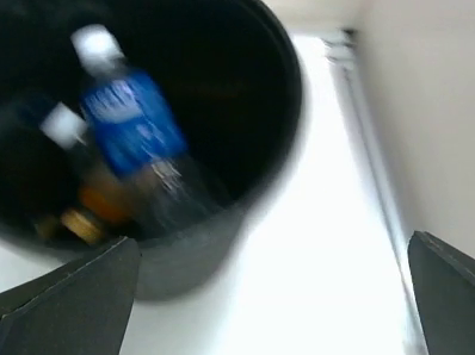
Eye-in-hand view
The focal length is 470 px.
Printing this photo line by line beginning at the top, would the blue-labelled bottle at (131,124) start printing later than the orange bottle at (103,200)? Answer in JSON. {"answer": "no"}
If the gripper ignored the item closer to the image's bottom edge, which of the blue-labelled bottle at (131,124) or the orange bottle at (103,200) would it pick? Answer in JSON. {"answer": "the blue-labelled bottle"}
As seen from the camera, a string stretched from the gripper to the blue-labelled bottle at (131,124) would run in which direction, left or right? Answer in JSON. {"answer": "left"}
